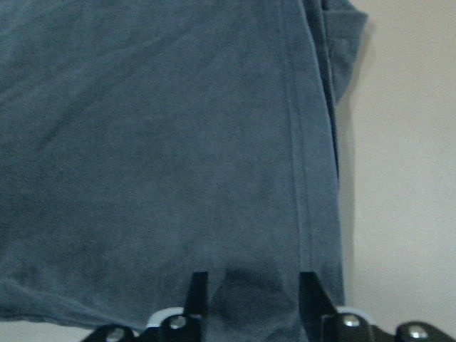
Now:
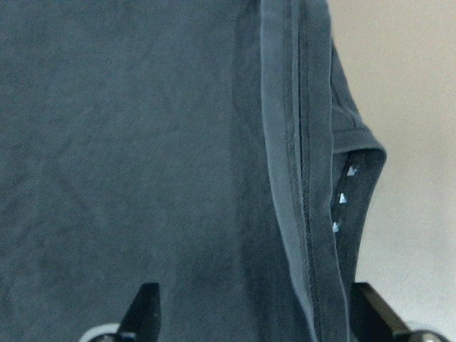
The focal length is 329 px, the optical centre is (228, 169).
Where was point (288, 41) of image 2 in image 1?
out of view
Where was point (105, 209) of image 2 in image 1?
out of view
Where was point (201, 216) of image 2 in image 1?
out of view
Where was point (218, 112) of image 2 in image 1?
out of view
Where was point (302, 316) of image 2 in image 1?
out of view
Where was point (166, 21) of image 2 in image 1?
out of view
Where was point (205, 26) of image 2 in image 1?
out of view
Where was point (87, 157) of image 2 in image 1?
out of view
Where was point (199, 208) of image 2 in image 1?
out of view
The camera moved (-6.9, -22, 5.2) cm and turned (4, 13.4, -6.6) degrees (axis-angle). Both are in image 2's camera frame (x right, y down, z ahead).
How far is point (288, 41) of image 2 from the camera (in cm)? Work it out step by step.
Same point in image 1: out of view, so can't triangulate
Depth by eye ≈ 21.9 cm
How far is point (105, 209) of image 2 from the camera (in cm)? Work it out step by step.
Same point in image 1: out of view, so can't triangulate
Depth by eye ≈ 21.3 cm
